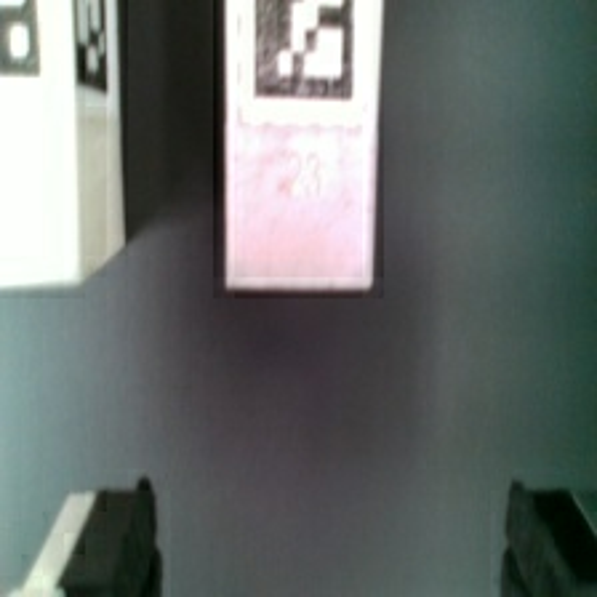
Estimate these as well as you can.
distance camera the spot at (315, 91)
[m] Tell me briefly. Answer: Roughly 0.083m from the viewpoint.
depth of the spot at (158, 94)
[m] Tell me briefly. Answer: Roughly 0.108m.
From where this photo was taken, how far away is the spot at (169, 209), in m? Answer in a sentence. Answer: I'd say 0.111m.
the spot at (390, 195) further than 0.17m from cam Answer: no
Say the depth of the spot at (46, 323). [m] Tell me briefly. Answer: 0.110m.
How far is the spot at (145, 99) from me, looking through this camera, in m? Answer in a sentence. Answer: I'd say 0.108m.
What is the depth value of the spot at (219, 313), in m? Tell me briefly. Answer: 0.116m, roughly.
